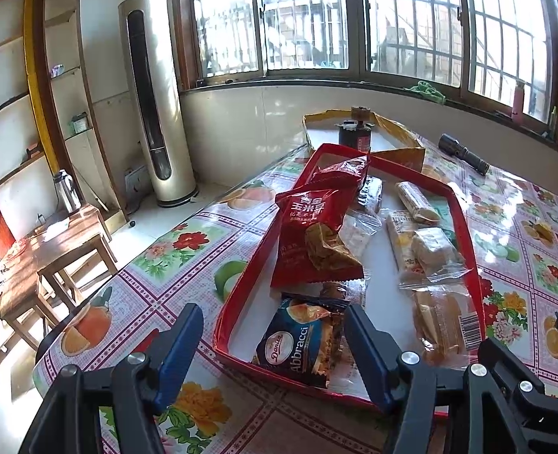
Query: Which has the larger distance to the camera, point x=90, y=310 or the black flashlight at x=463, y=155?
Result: The more distant is the black flashlight at x=463, y=155.
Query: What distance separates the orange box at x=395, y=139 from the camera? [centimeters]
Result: 45.0 cm, roughly.
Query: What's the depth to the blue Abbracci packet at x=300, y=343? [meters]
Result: Around 0.140 m.
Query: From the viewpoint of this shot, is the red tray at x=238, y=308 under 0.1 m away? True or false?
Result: False.
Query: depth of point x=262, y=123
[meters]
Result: 1.558 m from the camera.
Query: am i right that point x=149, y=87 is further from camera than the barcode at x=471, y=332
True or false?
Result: True.
